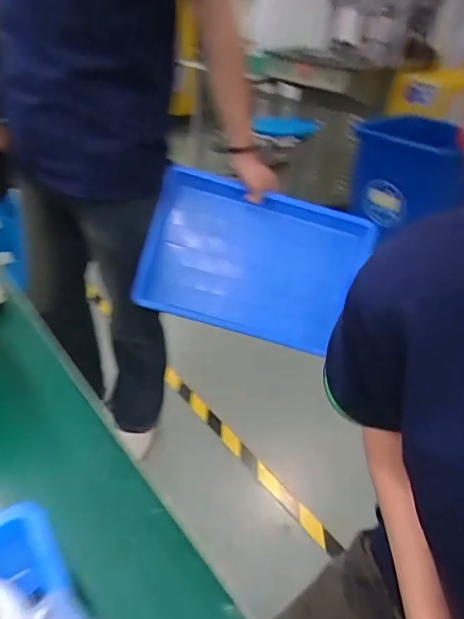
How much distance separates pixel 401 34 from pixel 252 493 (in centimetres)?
209.1

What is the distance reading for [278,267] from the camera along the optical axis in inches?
38.60

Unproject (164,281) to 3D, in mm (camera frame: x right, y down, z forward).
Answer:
(-141, -58, 950)

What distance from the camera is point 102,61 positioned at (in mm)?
794

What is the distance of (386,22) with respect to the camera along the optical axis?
2028mm

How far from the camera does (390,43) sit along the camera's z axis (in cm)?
208.7

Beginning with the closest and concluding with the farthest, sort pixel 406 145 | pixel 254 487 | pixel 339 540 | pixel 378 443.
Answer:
1. pixel 378 443
2. pixel 339 540
3. pixel 254 487
4. pixel 406 145

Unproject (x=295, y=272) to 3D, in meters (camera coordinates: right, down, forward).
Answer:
(0.136, -0.078, 0.973)

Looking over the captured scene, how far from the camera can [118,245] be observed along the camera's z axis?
2.933 feet

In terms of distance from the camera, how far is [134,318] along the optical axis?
1.04m

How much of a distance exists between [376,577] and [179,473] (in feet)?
2.64

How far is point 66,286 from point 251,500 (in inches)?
28.76

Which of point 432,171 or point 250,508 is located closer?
point 250,508

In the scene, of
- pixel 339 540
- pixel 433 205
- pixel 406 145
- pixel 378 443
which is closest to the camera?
pixel 378 443

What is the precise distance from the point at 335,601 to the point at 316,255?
63.5 centimetres

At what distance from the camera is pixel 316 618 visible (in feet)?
1.68

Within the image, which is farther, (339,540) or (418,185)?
(418,185)

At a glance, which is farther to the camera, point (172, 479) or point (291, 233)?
point (172, 479)

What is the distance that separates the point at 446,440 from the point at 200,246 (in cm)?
74.6

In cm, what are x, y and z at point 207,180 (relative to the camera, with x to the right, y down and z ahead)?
(-4.9, -26.1, 92.4)

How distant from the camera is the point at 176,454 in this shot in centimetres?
127.6

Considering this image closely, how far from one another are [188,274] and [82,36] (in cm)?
46.8

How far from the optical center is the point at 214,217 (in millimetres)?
959
